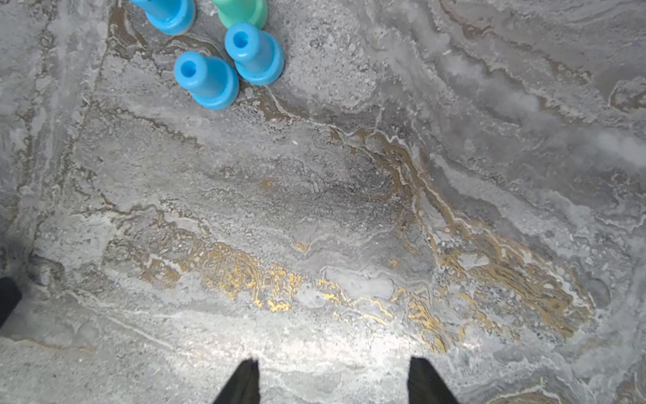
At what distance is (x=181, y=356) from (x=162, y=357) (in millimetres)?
12

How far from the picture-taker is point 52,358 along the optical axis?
9.05 inches

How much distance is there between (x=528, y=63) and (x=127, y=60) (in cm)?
22.9

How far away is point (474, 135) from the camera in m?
0.185

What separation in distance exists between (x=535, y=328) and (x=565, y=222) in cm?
5.6

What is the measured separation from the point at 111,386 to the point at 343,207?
176 mm

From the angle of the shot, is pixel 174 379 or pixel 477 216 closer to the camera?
pixel 477 216

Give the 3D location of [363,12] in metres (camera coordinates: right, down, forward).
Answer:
(0.023, -0.099, 0.189)

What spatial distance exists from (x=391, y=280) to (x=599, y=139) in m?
0.130

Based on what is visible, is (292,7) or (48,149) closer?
(292,7)

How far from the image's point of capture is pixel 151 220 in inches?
8.45

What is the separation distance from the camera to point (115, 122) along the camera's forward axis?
0.214 metres

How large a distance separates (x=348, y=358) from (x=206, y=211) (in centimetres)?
11.4

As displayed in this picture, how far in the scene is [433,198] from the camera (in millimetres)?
190

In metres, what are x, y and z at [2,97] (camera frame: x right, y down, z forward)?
(-0.200, -0.062, 0.223)

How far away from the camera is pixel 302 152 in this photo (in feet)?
0.653

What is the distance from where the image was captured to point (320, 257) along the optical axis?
0.662ft

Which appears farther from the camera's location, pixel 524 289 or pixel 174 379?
pixel 174 379

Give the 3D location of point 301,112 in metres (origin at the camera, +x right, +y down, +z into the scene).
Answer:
(-0.012, -0.048, 0.198)

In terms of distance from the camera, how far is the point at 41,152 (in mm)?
222

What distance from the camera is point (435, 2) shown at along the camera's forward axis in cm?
18.3
